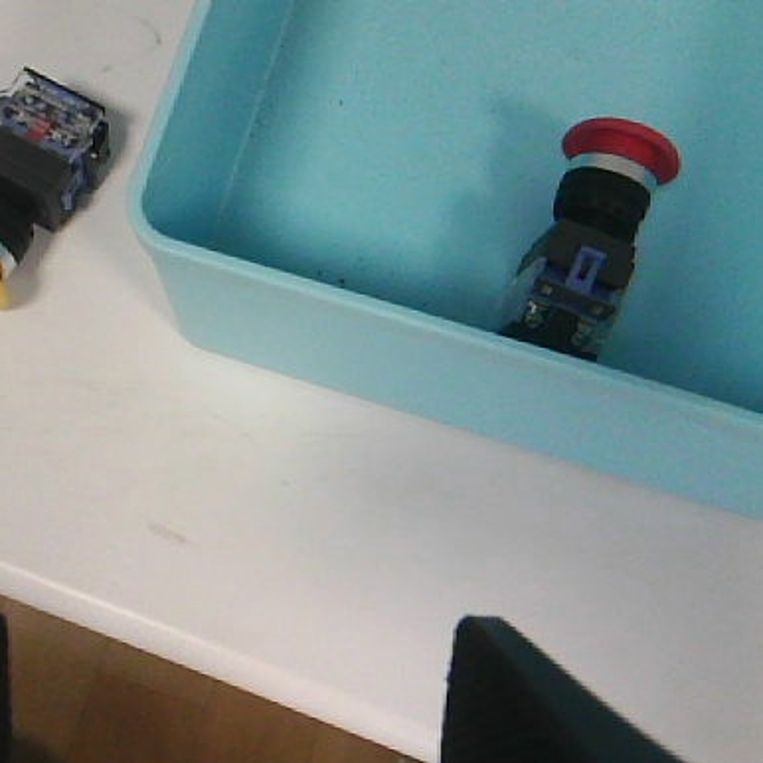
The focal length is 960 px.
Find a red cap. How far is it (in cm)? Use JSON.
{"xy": [613, 137], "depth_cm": 31.3}
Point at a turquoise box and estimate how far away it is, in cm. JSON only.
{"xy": [354, 163], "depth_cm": 35.3}
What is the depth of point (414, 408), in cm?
32.6
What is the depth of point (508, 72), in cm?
36.1
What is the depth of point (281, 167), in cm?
35.2
